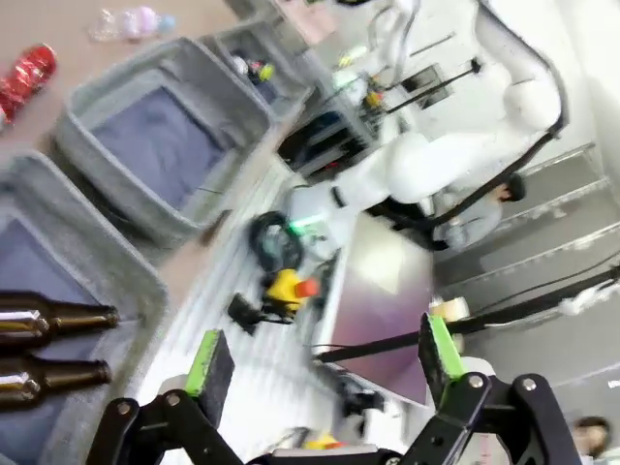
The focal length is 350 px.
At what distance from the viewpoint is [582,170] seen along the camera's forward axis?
273.3 cm

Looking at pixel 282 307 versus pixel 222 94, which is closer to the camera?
pixel 222 94

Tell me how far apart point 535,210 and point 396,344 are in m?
3.056

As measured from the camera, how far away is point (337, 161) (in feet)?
7.201

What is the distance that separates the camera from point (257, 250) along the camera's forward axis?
0.777 metres

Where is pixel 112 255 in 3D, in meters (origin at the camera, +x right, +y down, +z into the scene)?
(-0.205, 0.018, 0.324)

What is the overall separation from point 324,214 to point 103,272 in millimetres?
599

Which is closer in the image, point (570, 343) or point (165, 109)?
point (165, 109)

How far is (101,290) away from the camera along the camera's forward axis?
0.339m

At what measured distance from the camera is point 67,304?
27.7cm

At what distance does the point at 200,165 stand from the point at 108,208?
0.661ft

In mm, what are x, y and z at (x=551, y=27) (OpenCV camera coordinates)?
(2204, -1924, 2232)

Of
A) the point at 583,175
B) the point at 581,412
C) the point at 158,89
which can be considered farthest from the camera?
the point at 583,175

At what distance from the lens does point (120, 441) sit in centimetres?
7.4

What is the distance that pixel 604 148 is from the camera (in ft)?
8.277

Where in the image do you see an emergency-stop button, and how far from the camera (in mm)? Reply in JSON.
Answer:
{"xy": [286, 289], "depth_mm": 741}

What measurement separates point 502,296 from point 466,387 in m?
2.996

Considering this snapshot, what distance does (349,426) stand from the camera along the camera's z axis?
0.752 meters
